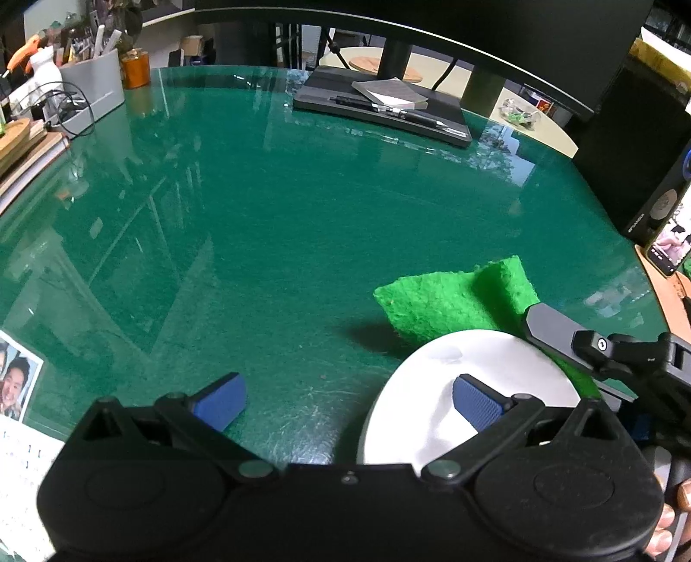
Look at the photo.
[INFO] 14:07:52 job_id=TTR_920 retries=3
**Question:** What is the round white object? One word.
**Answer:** Plate

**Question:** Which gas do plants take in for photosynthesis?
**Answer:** Plants take in carbon dioxide for photosynthesis.

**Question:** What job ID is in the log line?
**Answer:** The job ID is TTR_920.

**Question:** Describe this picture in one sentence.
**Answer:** A gripper with blue pads reaches over a glossy green table toward a white plate and a bright green cloth-like piece, with a monitor and desk items at the back.

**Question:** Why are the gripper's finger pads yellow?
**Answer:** The gripper's finger pads are blue, not yellow.

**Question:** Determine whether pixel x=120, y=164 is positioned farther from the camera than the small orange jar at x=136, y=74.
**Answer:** No.

